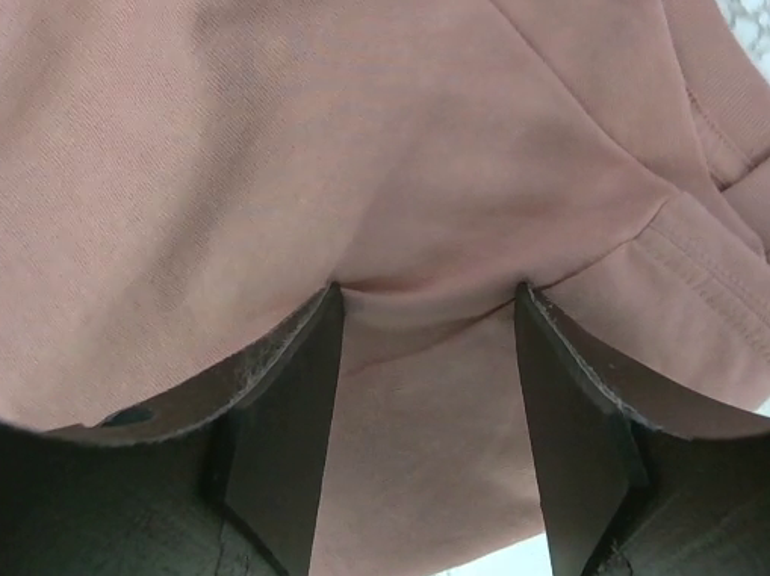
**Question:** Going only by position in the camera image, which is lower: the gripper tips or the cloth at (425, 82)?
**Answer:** The gripper tips.

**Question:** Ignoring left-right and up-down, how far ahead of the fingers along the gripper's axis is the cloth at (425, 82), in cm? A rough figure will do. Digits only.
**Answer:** 4

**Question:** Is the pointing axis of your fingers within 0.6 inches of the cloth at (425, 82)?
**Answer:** No.

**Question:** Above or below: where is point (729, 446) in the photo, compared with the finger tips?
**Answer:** Below.

